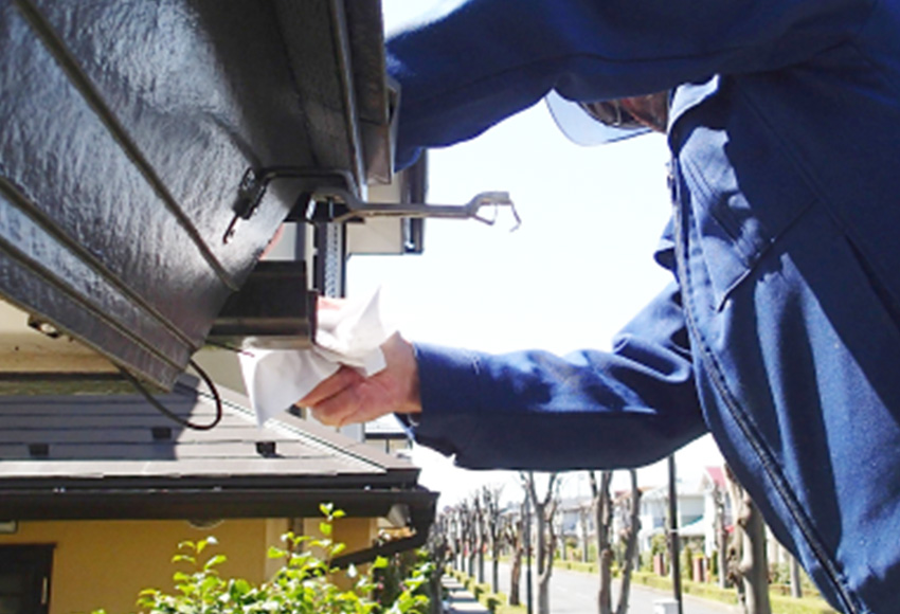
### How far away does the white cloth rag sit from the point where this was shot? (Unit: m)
1.40 m.

